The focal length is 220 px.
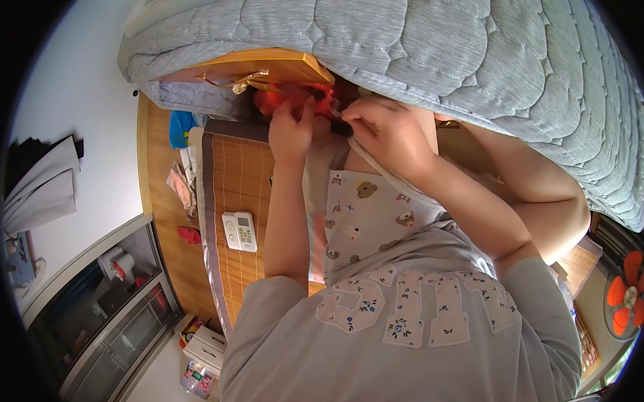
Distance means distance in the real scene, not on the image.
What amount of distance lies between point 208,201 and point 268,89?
45.2cm

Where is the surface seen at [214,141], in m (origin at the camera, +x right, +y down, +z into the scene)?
(-0.293, -0.163, 0.520)

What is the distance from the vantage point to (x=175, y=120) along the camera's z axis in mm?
841

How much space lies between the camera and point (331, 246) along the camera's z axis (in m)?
0.45

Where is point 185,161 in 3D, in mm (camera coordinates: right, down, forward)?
(-746, -220, 995)

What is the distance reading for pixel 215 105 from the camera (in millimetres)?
418

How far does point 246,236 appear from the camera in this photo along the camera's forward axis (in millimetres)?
613

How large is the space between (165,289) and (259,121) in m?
1.81

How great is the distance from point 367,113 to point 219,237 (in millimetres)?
621

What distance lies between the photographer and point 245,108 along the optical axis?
51.1 centimetres

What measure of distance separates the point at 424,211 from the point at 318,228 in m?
0.24

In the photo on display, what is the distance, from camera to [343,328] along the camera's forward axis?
0.692 ft

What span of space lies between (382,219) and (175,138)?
1086 millimetres

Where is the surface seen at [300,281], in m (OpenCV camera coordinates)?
(-0.043, 0.158, 0.405)

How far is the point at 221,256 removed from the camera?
0.69 metres

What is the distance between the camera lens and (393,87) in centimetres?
20.5

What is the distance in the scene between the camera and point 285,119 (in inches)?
13.84

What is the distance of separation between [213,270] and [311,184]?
56.4 centimetres
